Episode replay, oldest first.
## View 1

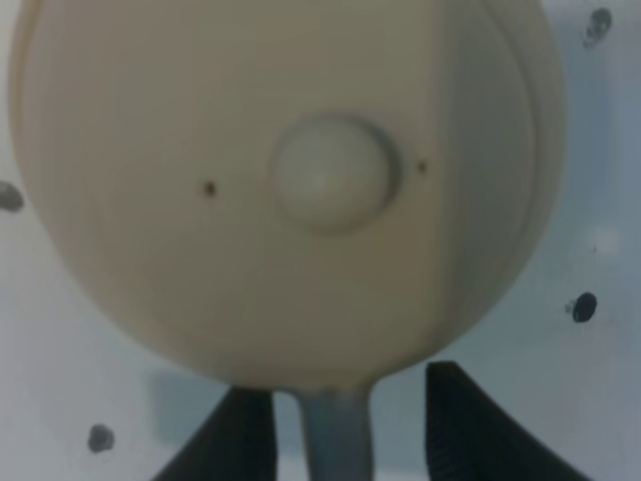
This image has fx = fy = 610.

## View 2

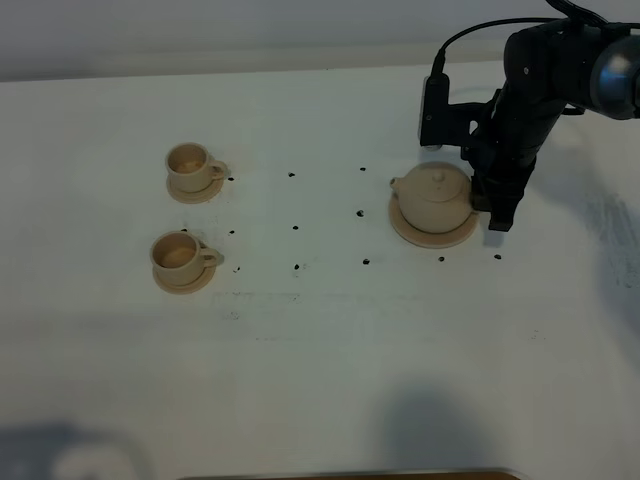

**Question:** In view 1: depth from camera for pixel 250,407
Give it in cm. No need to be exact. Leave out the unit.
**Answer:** 10

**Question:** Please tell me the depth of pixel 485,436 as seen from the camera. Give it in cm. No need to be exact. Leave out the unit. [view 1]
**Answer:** 9

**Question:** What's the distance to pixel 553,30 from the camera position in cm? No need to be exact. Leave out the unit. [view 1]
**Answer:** 14

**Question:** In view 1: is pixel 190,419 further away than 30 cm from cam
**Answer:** No

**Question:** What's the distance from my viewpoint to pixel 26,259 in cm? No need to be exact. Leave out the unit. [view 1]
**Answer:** 14

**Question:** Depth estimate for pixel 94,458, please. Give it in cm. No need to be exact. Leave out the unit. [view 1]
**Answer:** 16

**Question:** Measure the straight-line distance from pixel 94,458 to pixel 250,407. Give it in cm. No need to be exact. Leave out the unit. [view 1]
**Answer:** 8

